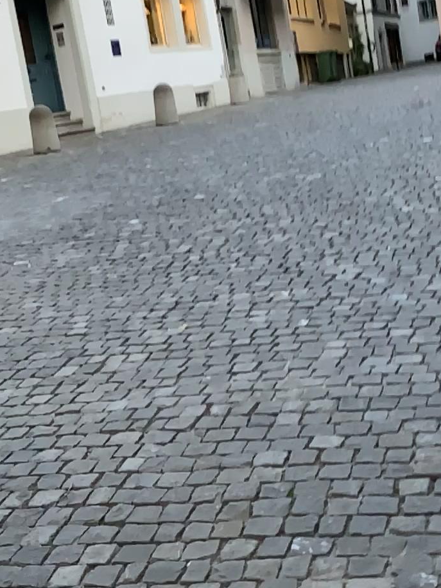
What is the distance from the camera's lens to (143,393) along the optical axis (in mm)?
4285

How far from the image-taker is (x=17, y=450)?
3886 mm

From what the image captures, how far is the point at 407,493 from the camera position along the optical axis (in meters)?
2.98

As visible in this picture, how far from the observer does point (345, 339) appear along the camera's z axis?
14.6ft

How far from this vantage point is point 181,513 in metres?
3.14

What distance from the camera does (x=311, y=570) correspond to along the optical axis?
2680 millimetres

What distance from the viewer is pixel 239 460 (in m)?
3.45
